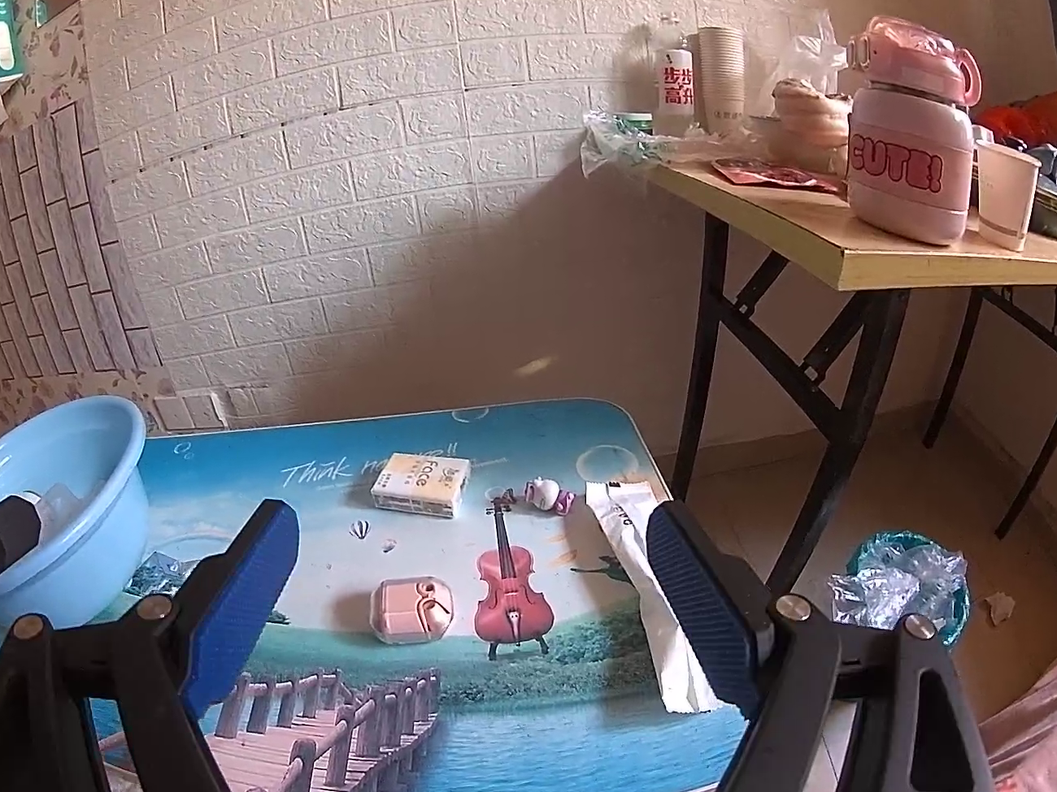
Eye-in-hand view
Tell me the distance between the camera and the small carton at (x=428, y=485). In cm, please. Reply in plain English. 35.0 cm.
Need the small carton at (x=428, y=485)'s length. In cm, please. Reply in plain English. It measures roughly 6.5 cm.
